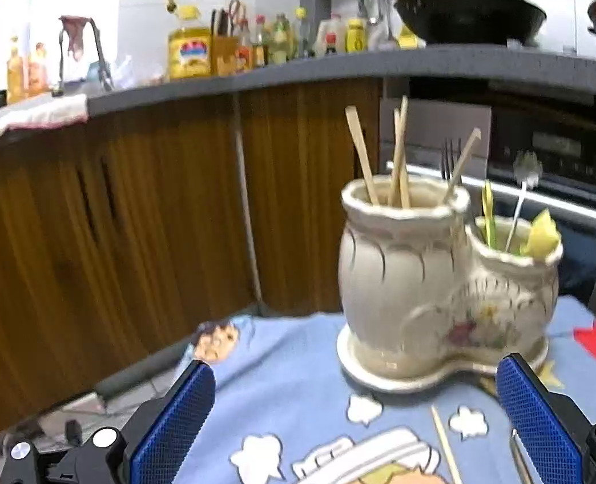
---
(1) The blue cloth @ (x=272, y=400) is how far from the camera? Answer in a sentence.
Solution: The estimated depth of the blue cloth @ (x=272, y=400) from the camera is 25.5cm.
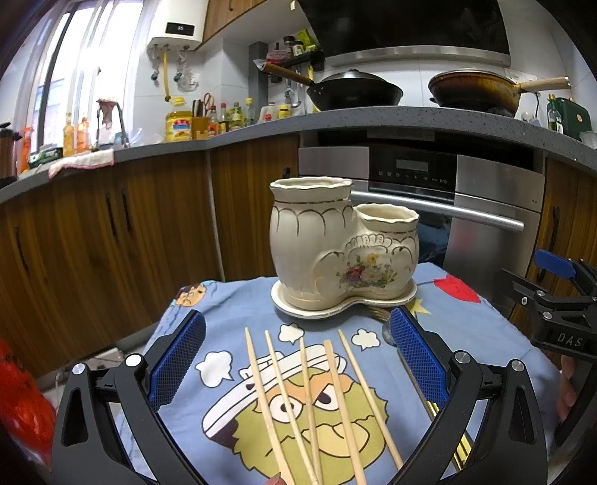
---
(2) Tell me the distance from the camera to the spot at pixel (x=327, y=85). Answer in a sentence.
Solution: The camera is separated from the spot at pixel (x=327, y=85) by 60.3cm.
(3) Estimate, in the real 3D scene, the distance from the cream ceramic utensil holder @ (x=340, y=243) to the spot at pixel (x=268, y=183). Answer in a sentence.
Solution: Measured in 3D, the distance from the cream ceramic utensil holder @ (x=340, y=243) to the spot at pixel (x=268, y=183) is 51.6cm.
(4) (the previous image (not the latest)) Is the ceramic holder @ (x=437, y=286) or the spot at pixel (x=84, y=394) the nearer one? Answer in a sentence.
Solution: Of the spot at pixel (x=84, y=394) and the ceramic holder @ (x=437, y=286), the one nearer the lens is the ceramic holder @ (x=437, y=286).
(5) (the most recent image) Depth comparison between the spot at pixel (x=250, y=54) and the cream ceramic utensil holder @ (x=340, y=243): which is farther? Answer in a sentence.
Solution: Of the two, the spot at pixel (x=250, y=54) and the cream ceramic utensil holder @ (x=340, y=243), the farther is the spot at pixel (x=250, y=54).
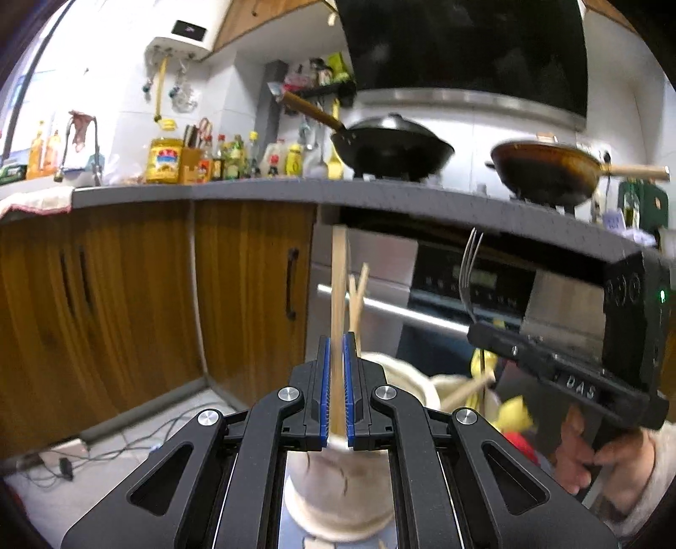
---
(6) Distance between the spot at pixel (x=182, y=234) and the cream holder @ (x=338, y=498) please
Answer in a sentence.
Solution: The segment joining the spot at pixel (x=182, y=234) and the cream holder @ (x=338, y=498) has a length of 80.8cm.
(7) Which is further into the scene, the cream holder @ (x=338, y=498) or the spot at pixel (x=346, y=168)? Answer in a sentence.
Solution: Checking the cream holder @ (x=338, y=498) against the spot at pixel (x=346, y=168), the farther from the camera turns out to be the spot at pixel (x=346, y=168).
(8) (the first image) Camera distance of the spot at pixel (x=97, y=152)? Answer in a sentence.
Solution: The spot at pixel (x=97, y=152) lies at roughly 69.6cm from the camera.
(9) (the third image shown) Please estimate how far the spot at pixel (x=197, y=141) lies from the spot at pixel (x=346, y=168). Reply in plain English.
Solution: Straight-line distance, the spot at pixel (x=197, y=141) to the spot at pixel (x=346, y=168): 71.1cm.
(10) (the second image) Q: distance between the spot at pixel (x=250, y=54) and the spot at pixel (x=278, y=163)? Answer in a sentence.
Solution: From the spot at pixel (x=250, y=54) to the spot at pixel (x=278, y=163) it is 114.6cm.
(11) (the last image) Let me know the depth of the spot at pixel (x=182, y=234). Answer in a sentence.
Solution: The depth of the spot at pixel (x=182, y=234) is 69.7cm.
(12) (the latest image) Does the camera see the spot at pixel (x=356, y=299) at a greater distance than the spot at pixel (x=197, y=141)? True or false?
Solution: False
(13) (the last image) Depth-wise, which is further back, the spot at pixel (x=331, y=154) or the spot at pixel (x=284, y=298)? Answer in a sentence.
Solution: Of the spot at pixel (x=331, y=154) and the spot at pixel (x=284, y=298), the one sitting further away is the spot at pixel (x=331, y=154).
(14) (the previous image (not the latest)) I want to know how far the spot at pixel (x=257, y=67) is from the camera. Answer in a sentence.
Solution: The camera's distance to the spot at pixel (x=257, y=67) comes out to 111.0cm.
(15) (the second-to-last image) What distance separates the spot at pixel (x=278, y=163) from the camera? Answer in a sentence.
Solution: The z-distance from the camera to the spot at pixel (x=278, y=163) is 62.7cm.
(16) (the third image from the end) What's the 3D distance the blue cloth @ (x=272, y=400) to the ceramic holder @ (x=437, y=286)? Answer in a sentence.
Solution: The distance from the blue cloth @ (x=272, y=400) to the ceramic holder @ (x=437, y=286) is 15.4cm.
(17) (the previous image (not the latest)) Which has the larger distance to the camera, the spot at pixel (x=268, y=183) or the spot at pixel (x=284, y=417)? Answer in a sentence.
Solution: For the spot at pixel (x=268, y=183) versus the spot at pixel (x=284, y=417), the deeper object is the spot at pixel (x=268, y=183).
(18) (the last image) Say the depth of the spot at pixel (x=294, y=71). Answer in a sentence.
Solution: The picture puts the spot at pixel (x=294, y=71) at a depth of 101.5cm.
